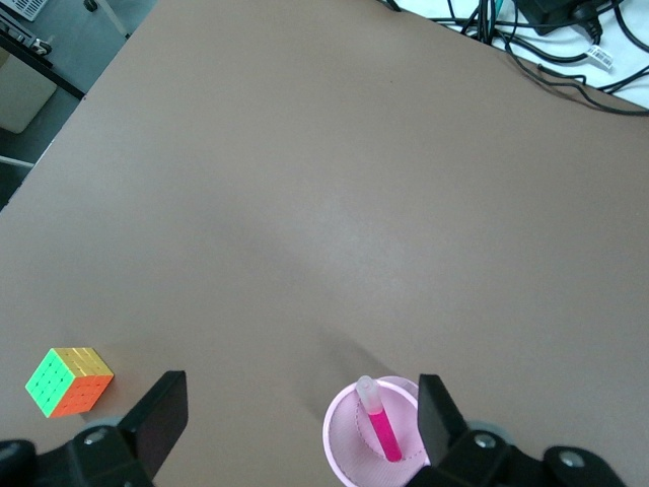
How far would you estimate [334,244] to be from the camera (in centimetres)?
46.7

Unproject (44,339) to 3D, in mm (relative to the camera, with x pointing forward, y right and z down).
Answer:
(576, -419, 135)

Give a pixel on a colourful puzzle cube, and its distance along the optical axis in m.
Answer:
(70, 381), 0.470 m

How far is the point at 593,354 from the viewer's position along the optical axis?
0.361 m

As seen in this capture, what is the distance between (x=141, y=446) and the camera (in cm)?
11.4

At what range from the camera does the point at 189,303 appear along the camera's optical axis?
511mm

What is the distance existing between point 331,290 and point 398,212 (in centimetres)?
11.8

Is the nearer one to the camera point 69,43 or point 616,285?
point 616,285

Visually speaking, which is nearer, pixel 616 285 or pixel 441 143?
pixel 616 285

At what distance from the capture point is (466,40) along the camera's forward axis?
0.473 metres

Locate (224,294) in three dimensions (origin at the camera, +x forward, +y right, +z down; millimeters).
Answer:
(498, -130, 59)

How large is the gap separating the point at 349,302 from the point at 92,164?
482 millimetres

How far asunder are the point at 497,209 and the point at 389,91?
7.84 inches

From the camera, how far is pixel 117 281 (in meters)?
0.558

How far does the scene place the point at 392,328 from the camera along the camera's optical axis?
424 mm

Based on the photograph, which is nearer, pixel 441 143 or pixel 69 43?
pixel 441 143

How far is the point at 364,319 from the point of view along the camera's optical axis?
0.435 meters

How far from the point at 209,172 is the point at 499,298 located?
40.4 centimetres
